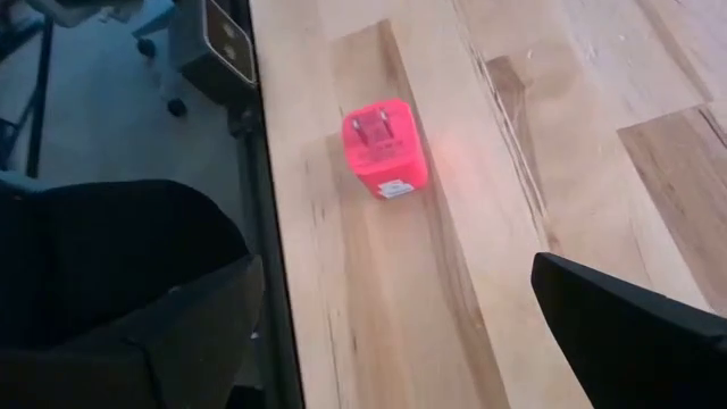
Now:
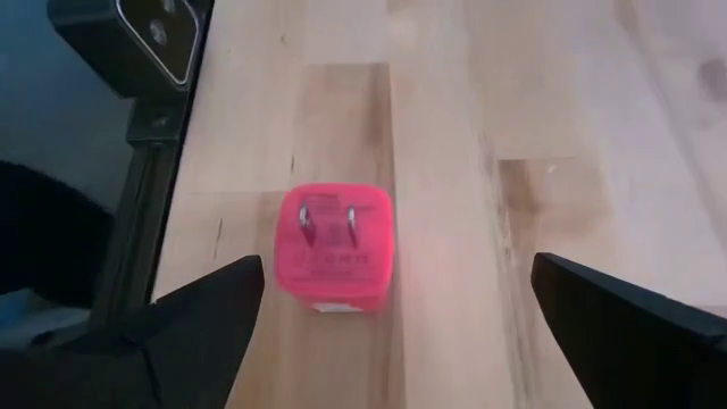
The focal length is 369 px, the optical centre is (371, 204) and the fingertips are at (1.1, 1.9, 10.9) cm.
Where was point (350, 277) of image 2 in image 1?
[394, 155]
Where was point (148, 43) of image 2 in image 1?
[228, 61]
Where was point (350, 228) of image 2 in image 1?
[386, 126]
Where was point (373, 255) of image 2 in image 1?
[405, 138]
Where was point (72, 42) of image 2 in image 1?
[188, 76]
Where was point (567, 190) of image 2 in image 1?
[543, 65]
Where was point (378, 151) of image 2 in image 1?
[397, 81]
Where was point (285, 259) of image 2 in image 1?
[352, 157]
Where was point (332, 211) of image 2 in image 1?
[373, 122]
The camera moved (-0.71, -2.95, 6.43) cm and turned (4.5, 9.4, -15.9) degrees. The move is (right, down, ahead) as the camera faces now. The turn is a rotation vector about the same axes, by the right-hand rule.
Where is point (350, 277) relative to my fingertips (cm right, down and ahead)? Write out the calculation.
Same point in image 1: (394, 155)
Lens distortion: small
Corrected for the turn = (394, 155) rotated by (-4.5, -9.4, 15.9) degrees = (343, 184)
Shift in y = 184 - 277 = -93 px
Pixels from centre = 184 - 204 = -20 px
Depth = (focal length * move down - pixels from centre * move ahead) / shift = (369 * (-2.95) - (-20) * 6.43) / (-93) = (-1088.55 - (-128.6)) / (-93) = -959.95 / (-93) = 10.3 cm
Right of the camera = (x - centre x) * depth / focal length = (350 - 371) * 10.3 / 369 = -0.6 cm
Down from the camera = (y - centre y) * depth / focal length = (277 - 204) * 10.3 / 369 = 2.0 cm
From the fingertips = (right, down, depth) - fingertips = (-0.6, 2.0, 10.3) - (1.1, 1.9, 10.9) = (-1.7, 0.1, -0.6) cm
Between the fingers? yes
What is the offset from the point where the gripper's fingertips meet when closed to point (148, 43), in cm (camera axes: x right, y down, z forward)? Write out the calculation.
Same point in image 1: (228, 61)
Lens distortion: small
Corrected for the turn = (228, 61) rotated by (-4.5, -9.4, 15.9) degrees = (204, 41)
Shift in x = 204 - 148 = 56 px
Pixels from centre = 204 - 371 = -167 px
Depth = (focal length * move right - pixels from centre * move ahead) / shift = (369 * (-0.71) - (-167) * 6.43) / 56 = (-261.99 - (-1073.81)) / 56 = 811.82 / 56 = 14.5 cm
Right of the camera: about -8.9 cm
Down from the camera: about -6.4 cm
From the fingertips = (right, down, depth) - fingertips = (-8.9, -6.4, 14.5) - (1.1, 1.9, 10.9) = (-10.0, -8.3, 3.6) cm
Between the fingers? no
